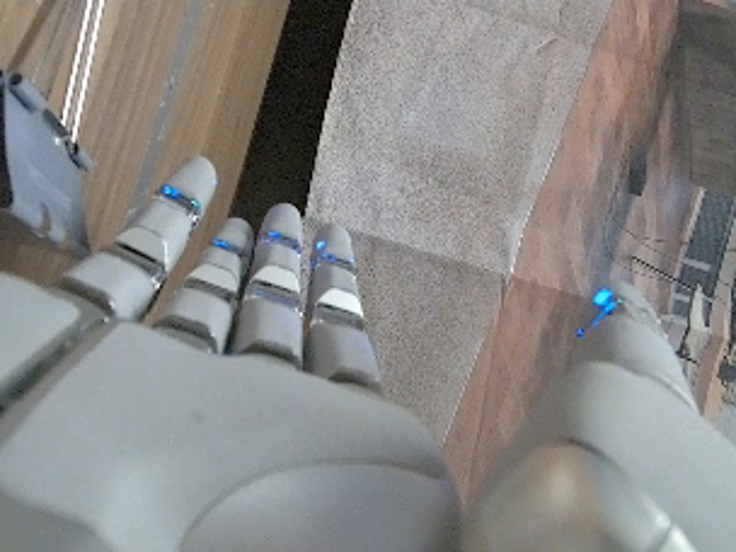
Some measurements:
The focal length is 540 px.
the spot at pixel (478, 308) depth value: 0.489 metres
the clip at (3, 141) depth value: 0.124 metres
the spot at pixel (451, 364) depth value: 0.489 metres
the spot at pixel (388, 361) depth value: 0.485 metres
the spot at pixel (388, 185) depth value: 0.480 metres
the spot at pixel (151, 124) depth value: 0.252 metres
